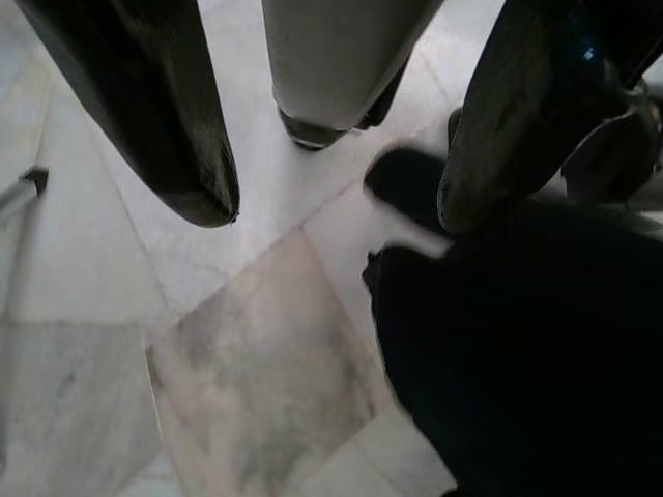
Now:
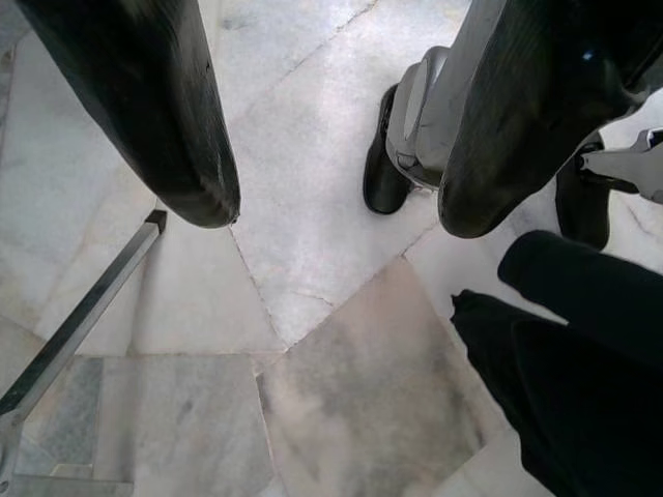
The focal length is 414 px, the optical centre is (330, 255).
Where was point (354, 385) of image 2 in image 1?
[248, 357]
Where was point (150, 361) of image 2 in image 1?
[27, 331]
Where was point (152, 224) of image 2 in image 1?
[29, 181]
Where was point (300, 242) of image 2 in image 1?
hidden
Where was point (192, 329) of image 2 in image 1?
[75, 297]
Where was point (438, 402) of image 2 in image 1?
[332, 374]
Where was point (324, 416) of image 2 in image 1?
[216, 388]
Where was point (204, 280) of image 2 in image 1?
[89, 245]
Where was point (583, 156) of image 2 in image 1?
hidden
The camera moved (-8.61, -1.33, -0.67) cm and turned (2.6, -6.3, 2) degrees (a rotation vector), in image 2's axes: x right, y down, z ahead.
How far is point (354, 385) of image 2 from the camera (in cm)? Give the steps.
Match in image 1: (248, 357)
Lens distortion: small
Without the rotation = (248, 357) rotated by (-2.6, 6.3, -2) degrees = (298, 377)
Parallax in x = 298 - 354 = -56 px
Pixels from centre = 298 - 330 = -32 px
Depth = (focal length * move right - pixels from centre * move ahead) / parallax = (414 * (-8.61) - (-32) * (-0.67)) / (-56) = (-3564.54 - 21.44) / (-56) = -3585.98 / (-56) = 64.0 cm
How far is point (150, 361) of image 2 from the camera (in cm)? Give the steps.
Match in image 1: (27, 331)
Lens distortion: small
Without the rotation = (27, 331) rotated by (-2.6, 6.3, -2) degrees = (92, 354)
Parallax in x = 92 - 150 = -58 px
Pixels from centre = 92 - 330 = -238 px
Depth = (focal length * move right - pixels from centre * move ahead) / parallax = (414 * (-8.61) - (-238) * (-0.67)) / (-58) = (-3564.54 - 159.46) / (-58) = -3724 / (-58) = 64.2 cm
